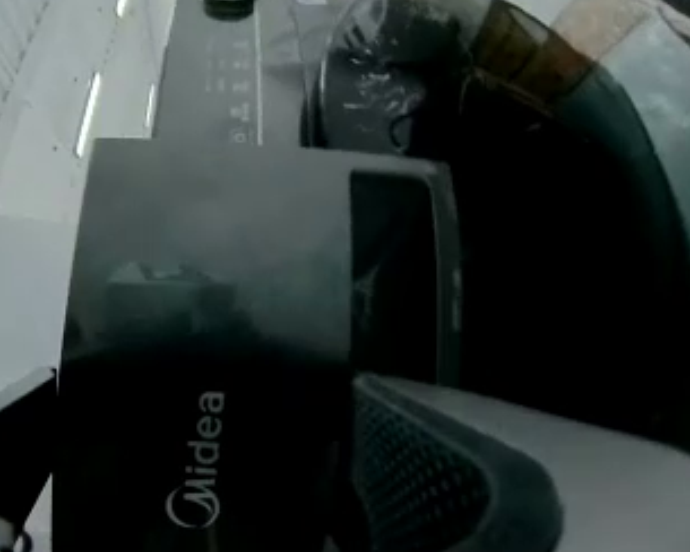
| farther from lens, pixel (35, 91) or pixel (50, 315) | pixel (35, 91) |
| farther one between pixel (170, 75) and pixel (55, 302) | pixel (55, 302) |
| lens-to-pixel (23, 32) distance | 1.57 m |
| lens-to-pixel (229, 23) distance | 0.28 m |
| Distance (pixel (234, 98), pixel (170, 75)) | 0.06 m |
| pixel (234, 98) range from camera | 0.26 m |
